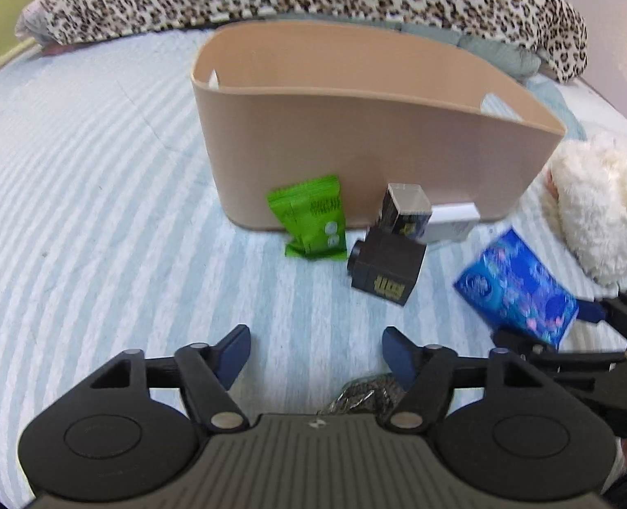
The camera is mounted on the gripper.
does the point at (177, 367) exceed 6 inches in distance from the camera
No.

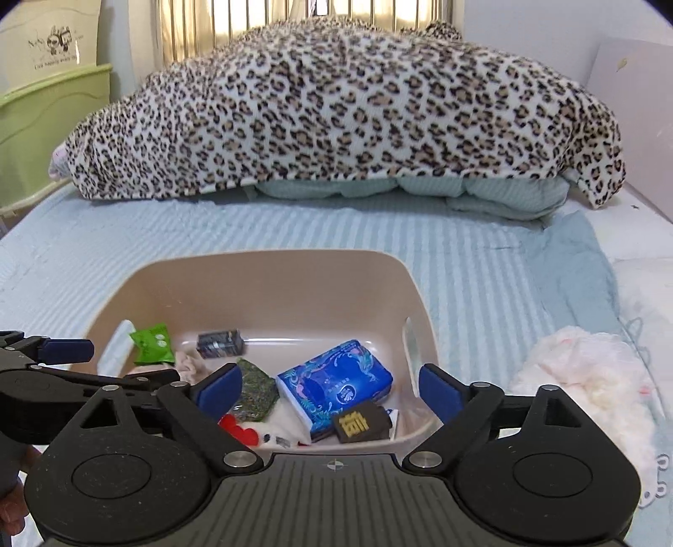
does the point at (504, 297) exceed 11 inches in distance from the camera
Yes.

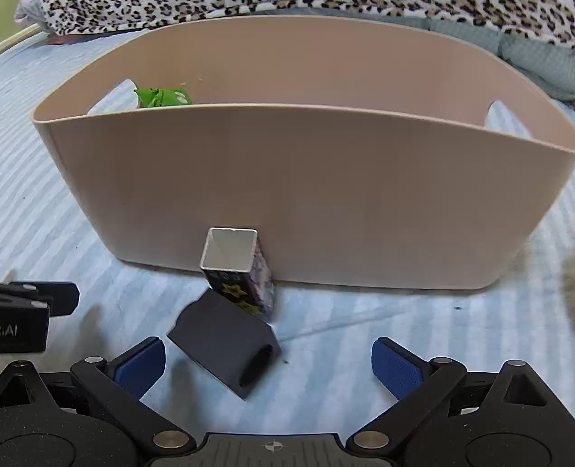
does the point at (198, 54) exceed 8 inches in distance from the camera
Yes.

